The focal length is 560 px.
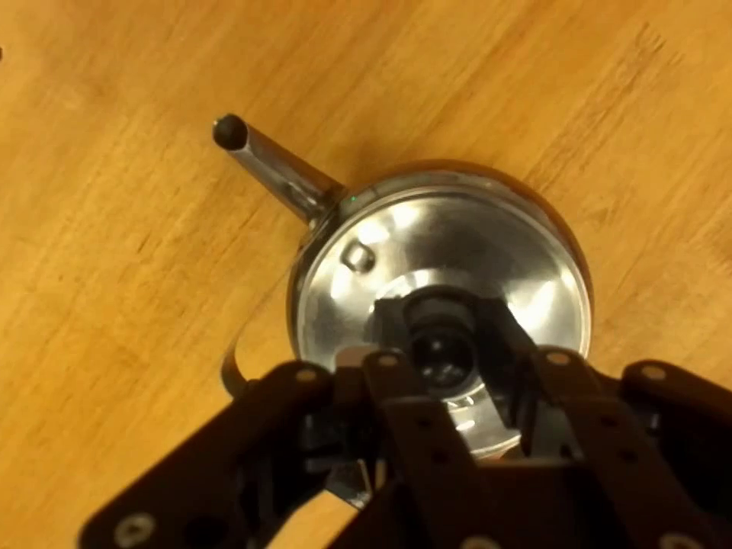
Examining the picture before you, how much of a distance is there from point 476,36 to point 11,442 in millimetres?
309

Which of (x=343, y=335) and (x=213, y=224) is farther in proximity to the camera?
(x=213, y=224)

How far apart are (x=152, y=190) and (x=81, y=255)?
5.0 centimetres

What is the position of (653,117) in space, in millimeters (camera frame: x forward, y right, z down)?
(241, 121, -66)

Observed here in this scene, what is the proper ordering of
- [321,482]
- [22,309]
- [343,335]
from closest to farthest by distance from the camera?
[321,482], [343,335], [22,309]

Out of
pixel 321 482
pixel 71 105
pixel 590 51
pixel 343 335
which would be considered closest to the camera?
pixel 321 482

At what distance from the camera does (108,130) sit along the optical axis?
0.259 meters

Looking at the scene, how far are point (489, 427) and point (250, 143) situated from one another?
0.403 ft

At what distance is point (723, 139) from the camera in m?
0.240

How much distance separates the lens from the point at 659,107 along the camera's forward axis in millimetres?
240

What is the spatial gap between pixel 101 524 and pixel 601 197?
230 mm

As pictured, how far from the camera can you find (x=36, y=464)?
295mm

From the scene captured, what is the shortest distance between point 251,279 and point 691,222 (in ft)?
0.651

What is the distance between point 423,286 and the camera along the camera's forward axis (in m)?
0.179

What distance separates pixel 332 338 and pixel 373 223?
41mm

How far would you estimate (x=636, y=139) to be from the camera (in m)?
0.243

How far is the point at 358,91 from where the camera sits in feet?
0.812

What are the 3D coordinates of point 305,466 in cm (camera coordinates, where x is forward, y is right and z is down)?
(11.7, -1.3, 4.0)

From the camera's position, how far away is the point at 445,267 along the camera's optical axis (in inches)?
7.01

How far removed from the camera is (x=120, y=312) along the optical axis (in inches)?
10.82

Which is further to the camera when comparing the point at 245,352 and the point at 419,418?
the point at 245,352

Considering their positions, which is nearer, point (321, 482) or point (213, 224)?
point (321, 482)

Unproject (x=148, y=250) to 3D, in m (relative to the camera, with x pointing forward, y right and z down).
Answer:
(0.268, -0.106, -0.012)
